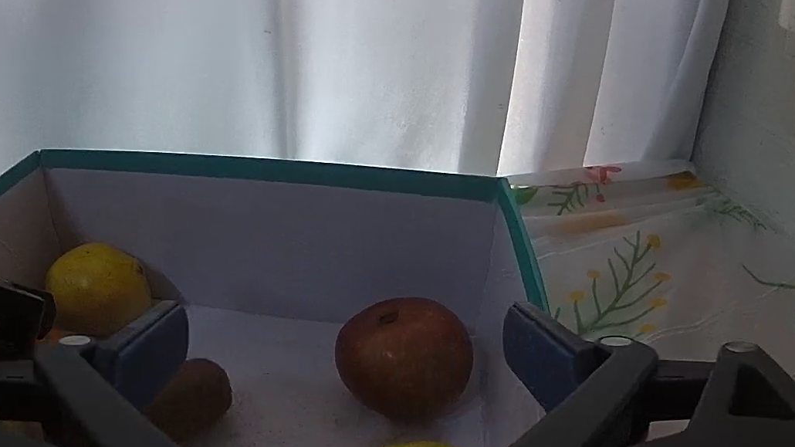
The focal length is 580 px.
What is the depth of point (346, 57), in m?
0.417
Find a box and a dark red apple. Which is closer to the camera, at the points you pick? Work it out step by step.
Box: at (272, 253), depth ≈ 32.9 cm
Dark red apple: at (401, 354), depth ≈ 25.9 cm
Comparison: 25.9 < 32.9
Closer: dark red apple
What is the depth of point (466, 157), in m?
0.480
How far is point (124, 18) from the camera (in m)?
0.373
